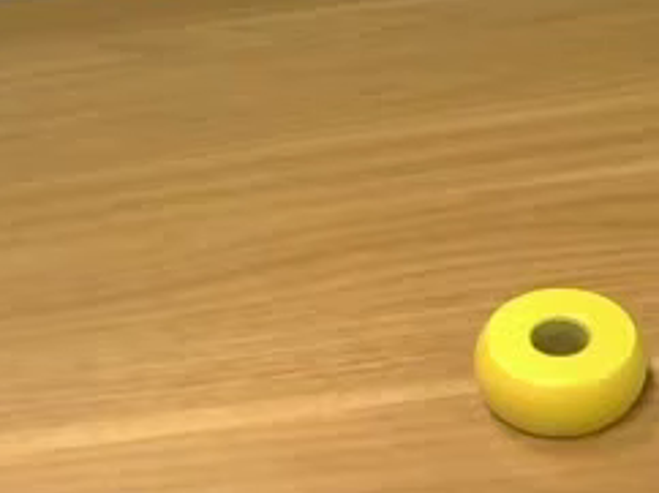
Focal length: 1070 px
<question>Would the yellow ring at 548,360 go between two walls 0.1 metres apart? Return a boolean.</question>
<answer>True</answer>
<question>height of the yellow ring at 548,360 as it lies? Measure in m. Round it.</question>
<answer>0.02 metres</answer>
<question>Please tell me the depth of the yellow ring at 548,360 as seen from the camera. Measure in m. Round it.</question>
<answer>0.29 metres</answer>
